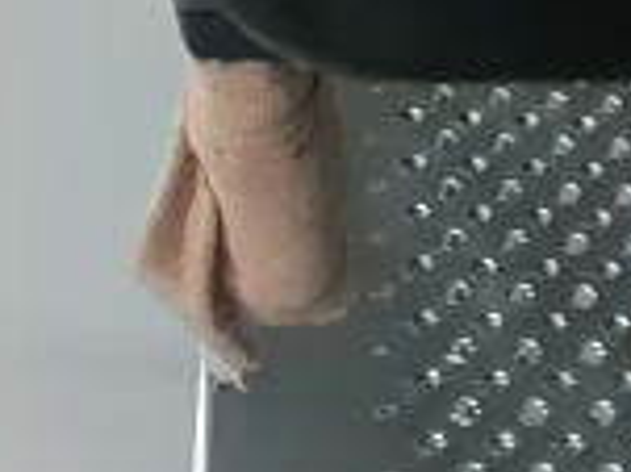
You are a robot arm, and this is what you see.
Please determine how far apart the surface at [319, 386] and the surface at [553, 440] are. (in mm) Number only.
69
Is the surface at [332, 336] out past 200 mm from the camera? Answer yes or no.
Yes.
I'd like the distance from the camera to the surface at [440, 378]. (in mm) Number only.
370
